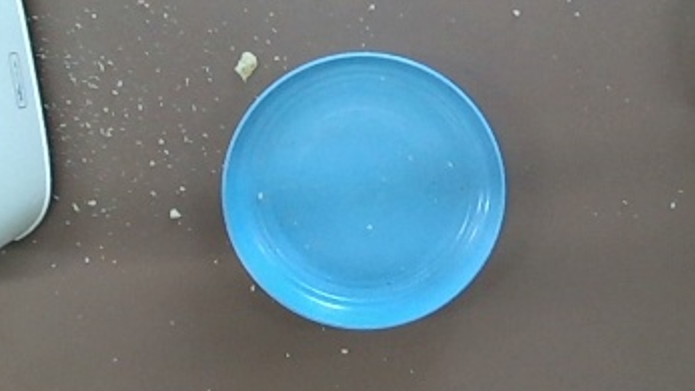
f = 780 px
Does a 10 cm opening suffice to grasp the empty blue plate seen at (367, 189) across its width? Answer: no
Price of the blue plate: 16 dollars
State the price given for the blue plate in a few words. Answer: 16 dollars
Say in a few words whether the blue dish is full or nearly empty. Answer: Nearly empty, just a few crumbs
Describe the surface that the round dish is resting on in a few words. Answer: A plain brown surface with scattered crumbs
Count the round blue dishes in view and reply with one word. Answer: One
